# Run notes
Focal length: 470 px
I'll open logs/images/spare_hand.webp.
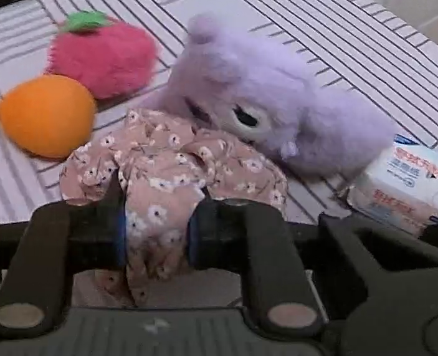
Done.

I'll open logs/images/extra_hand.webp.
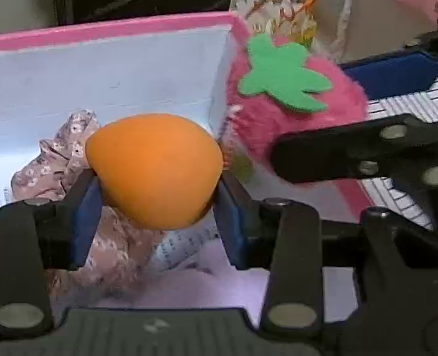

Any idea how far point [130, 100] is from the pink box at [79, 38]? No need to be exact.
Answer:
69 mm
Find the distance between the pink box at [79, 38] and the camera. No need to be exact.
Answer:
262 mm
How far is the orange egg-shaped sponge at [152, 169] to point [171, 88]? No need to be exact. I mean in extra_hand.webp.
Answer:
195 mm
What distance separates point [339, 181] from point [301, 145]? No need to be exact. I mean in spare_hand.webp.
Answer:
50 mm
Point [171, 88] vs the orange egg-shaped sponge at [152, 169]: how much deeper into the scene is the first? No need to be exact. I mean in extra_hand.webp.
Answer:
184 mm
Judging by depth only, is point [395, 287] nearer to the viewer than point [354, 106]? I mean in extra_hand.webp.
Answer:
Yes
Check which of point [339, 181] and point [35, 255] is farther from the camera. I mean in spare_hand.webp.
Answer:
Point [339, 181]
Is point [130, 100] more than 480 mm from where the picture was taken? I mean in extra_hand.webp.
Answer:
No
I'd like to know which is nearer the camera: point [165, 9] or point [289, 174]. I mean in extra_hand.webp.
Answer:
Point [289, 174]
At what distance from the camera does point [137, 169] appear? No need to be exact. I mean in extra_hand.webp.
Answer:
144 mm
